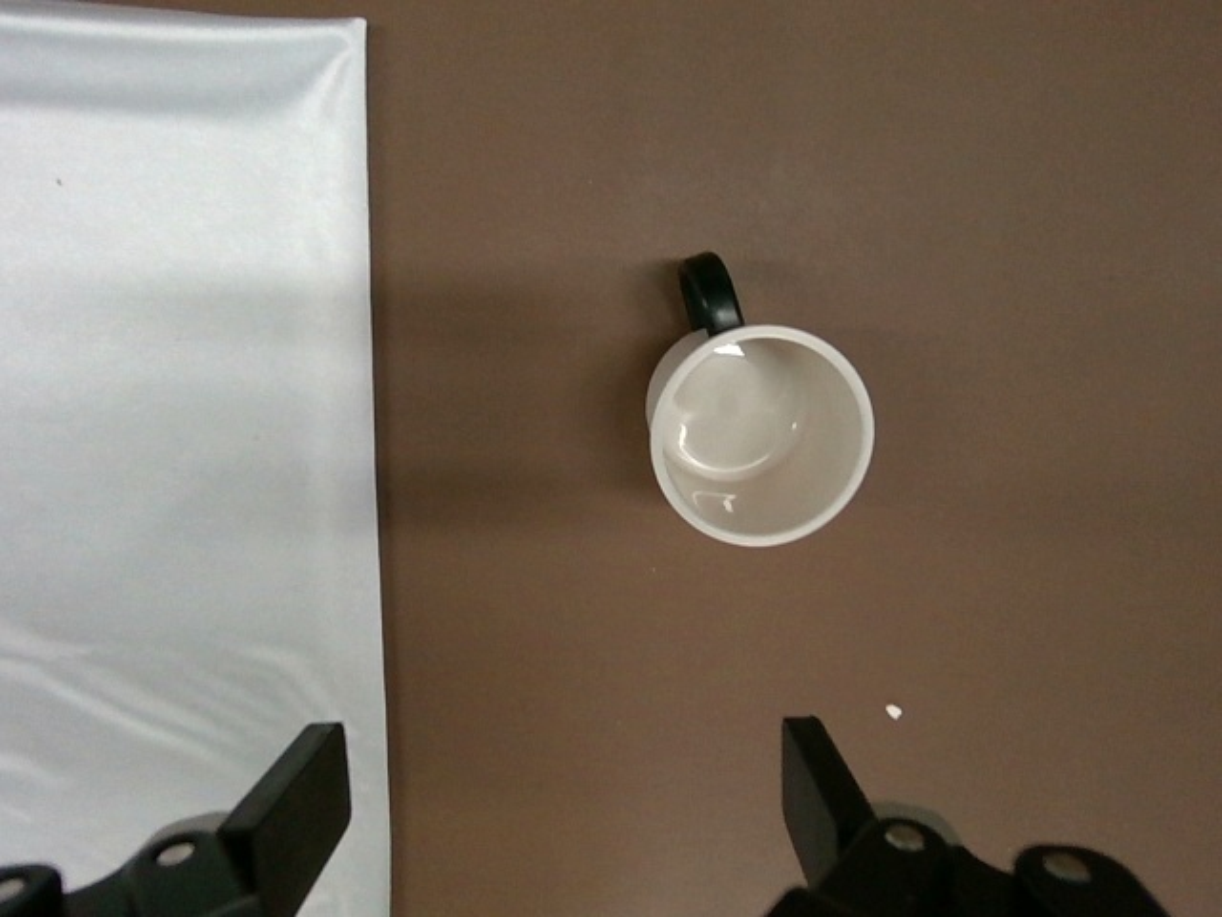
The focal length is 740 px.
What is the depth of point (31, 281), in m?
0.374
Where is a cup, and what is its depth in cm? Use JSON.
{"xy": [757, 409], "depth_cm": 39.0}
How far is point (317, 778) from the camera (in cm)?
13.5
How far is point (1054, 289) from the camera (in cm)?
38.3
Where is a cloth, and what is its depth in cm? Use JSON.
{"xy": [193, 606], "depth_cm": 41.8}
